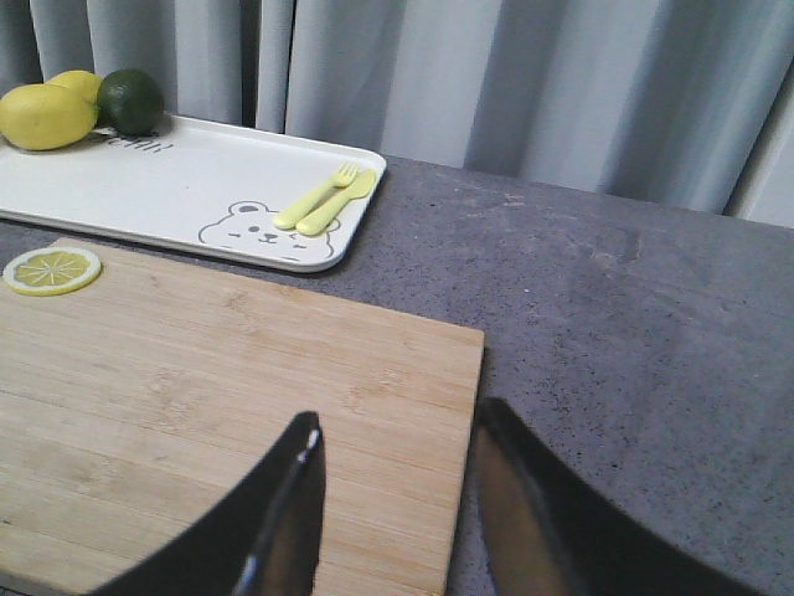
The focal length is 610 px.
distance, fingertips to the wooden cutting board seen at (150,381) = 274 millimeters.
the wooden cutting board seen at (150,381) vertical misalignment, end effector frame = 104 millimeters down.
